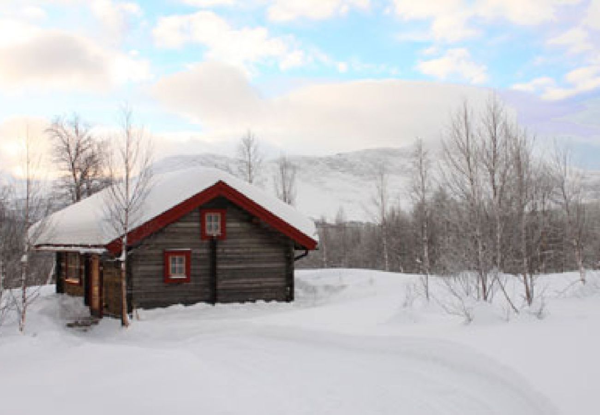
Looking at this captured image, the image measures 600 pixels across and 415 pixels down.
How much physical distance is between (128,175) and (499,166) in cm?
1073

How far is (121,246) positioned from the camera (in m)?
15.8

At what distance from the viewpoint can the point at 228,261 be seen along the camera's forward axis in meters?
18.5

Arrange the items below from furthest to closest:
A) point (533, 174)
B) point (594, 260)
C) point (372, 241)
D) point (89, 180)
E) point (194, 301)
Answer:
point (372, 241) → point (89, 180) → point (594, 260) → point (194, 301) → point (533, 174)

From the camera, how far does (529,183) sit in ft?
44.9

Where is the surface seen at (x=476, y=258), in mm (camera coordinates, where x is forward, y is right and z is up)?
(13484, 4662, -1347)

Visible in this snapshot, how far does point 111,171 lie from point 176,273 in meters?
4.08

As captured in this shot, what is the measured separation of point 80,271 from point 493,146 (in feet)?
54.3

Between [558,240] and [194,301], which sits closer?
[194,301]

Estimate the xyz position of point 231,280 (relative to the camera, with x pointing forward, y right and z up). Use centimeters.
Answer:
(1845, -246, -263)

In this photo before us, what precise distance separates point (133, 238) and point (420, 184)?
1979 cm

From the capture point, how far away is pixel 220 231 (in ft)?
60.3

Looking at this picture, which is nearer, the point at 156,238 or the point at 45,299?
the point at 156,238

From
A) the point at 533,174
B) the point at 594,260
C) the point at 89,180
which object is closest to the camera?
the point at 533,174

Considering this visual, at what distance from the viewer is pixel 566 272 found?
23516 millimetres

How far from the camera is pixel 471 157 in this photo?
550 inches

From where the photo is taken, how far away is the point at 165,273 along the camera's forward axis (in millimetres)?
17391

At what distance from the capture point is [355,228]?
78.8 metres

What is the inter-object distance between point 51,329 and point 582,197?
63.5 ft

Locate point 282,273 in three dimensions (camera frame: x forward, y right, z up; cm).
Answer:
(1941, -66, -252)

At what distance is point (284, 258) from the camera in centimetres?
1952

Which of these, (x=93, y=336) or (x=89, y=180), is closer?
(x=93, y=336)

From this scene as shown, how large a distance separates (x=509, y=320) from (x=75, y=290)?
57.9 ft
